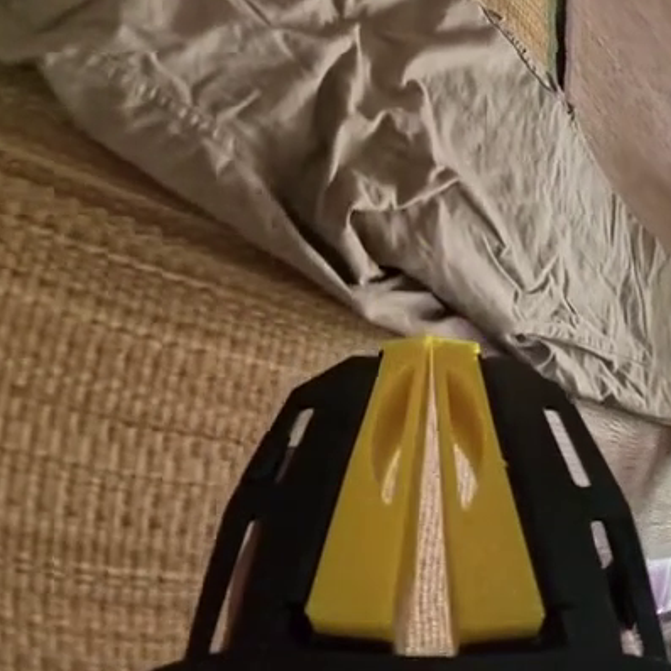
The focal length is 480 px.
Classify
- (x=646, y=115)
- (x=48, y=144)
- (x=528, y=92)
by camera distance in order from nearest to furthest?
(x=48, y=144) < (x=528, y=92) < (x=646, y=115)

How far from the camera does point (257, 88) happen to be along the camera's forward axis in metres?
0.241

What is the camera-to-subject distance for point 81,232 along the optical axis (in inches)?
9.28

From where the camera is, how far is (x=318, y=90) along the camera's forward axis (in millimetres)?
257

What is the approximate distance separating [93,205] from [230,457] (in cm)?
15.5

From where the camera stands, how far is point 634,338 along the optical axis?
0.530 meters

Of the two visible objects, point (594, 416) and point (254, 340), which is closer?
point (254, 340)

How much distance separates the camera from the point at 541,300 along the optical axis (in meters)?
0.418

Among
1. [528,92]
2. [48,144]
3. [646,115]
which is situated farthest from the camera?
[646,115]

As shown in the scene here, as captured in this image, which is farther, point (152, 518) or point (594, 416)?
point (594, 416)

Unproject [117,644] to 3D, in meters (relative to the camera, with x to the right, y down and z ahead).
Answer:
(-0.124, 0.161, 0.215)

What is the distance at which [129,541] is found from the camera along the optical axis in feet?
0.760

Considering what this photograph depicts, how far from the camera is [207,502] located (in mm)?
255

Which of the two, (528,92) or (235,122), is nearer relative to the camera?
(235,122)

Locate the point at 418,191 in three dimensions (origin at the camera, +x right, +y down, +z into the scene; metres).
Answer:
(0.050, -0.090, 0.288)

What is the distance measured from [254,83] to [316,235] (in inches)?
3.62

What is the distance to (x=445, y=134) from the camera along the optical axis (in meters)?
0.341

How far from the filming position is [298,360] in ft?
0.953

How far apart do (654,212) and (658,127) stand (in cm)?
21.2

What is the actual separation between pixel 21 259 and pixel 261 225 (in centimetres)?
12.9

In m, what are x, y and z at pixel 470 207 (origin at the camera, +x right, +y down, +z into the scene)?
(0.102, -0.100, 0.350)

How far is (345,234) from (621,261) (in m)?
0.429
